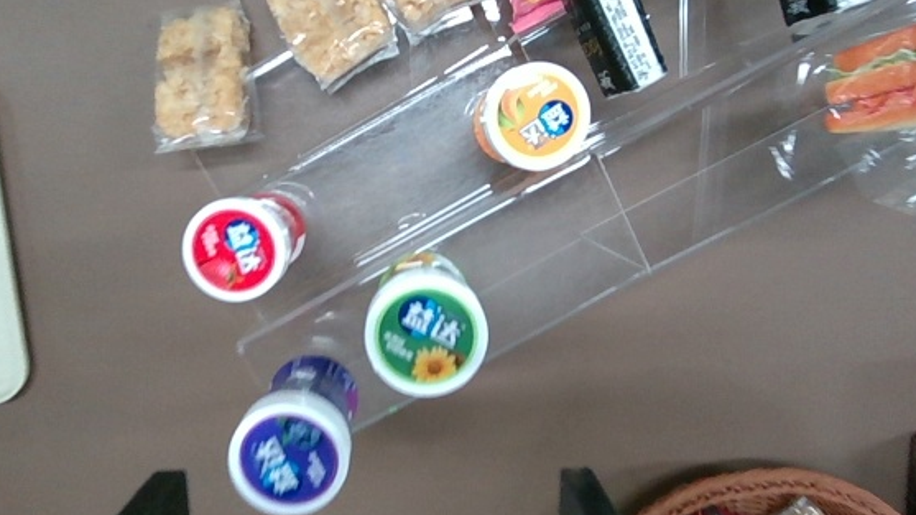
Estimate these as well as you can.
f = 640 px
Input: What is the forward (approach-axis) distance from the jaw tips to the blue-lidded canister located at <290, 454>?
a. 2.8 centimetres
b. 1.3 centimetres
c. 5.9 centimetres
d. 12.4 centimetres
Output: d
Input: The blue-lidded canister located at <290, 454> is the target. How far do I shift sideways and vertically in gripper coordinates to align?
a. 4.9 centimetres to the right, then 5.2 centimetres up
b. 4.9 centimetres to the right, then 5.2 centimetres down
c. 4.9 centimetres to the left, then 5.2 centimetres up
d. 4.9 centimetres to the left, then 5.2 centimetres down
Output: d
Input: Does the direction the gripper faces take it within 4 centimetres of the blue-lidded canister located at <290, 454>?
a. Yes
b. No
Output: b
